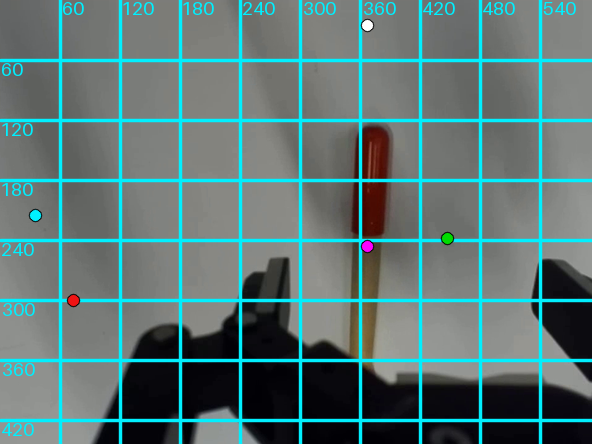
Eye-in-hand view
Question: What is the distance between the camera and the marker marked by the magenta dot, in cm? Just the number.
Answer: 20.6

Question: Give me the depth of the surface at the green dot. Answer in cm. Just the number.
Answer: 20.9

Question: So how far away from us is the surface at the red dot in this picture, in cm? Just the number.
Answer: 27.5

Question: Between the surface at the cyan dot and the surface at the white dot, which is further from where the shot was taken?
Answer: surface at the cyan dot

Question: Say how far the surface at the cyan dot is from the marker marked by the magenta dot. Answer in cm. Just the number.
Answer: 19.0

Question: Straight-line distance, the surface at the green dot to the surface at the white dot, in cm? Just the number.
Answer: 10.2

